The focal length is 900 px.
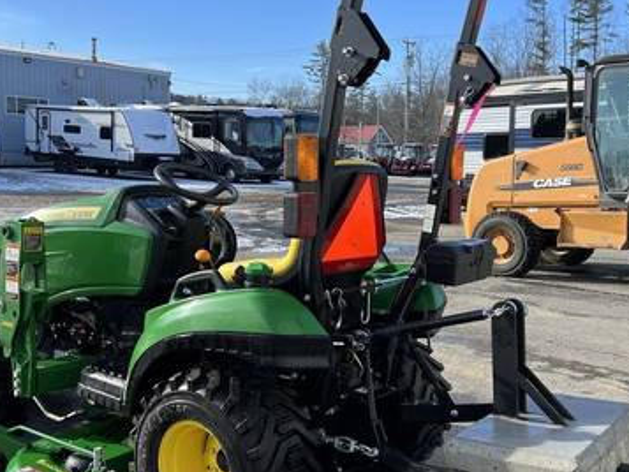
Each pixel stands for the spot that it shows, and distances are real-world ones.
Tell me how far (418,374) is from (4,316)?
6.23 ft

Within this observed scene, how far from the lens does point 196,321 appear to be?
3.22m

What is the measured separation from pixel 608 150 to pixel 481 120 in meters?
12.4

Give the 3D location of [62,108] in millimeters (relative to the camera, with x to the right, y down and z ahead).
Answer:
(-9274, -4700, 32824)

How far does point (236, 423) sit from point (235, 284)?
1.83 ft

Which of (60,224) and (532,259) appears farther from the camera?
(532,259)

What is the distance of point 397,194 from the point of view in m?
27.4

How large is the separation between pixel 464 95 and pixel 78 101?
40.3 meters

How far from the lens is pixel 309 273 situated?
3193 mm

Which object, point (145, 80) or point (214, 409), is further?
point (145, 80)

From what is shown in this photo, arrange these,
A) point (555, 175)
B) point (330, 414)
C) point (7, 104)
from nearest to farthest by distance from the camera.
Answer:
point (330, 414) → point (555, 175) → point (7, 104)

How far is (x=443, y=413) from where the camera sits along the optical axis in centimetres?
352

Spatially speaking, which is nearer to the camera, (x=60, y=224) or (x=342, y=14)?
(x=342, y=14)

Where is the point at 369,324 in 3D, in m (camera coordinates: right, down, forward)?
(0.22, 0.36, 3.66)

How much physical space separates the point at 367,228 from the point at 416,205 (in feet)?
64.7

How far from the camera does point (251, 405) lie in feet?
10.3

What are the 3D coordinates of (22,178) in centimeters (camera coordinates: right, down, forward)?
(-966, -189, 2942)

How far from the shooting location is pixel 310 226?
3061 millimetres

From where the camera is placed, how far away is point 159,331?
11.0ft

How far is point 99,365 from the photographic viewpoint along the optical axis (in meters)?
4.01

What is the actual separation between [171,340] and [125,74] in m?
43.1

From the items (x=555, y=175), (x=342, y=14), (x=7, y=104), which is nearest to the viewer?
(x=342, y=14)

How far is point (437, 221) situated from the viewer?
11.9 feet
